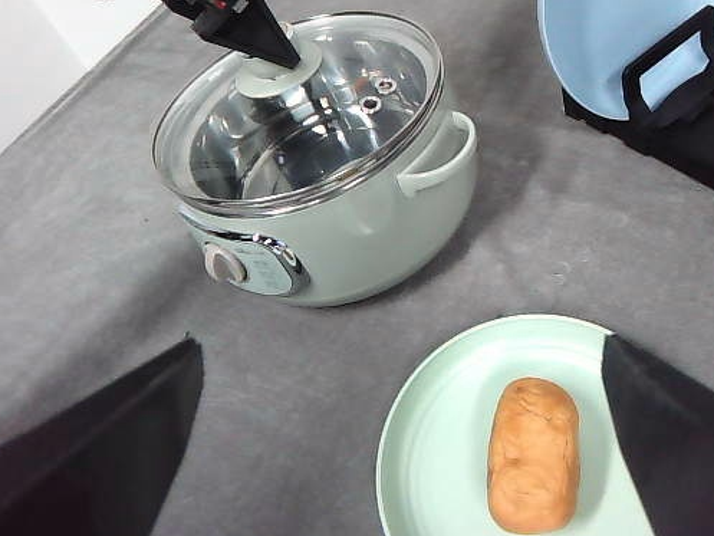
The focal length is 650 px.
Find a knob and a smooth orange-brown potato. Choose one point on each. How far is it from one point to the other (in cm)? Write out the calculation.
Knob: pixel (226, 269), depth: about 49.2 cm
Smooth orange-brown potato: pixel (532, 463), depth: about 36.9 cm
Gap across the image: about 22.8 cm
Depth gap = 49.2 - 36.9 = 12.3 cm
Straight-line distance = sqrt(gap across the image^2 + depth gap^2) = sqrt(22.8^2 + 12.3^2) = 25.9 cm
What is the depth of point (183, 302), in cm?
60.1
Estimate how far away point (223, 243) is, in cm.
47.7
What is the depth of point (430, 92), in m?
0.480
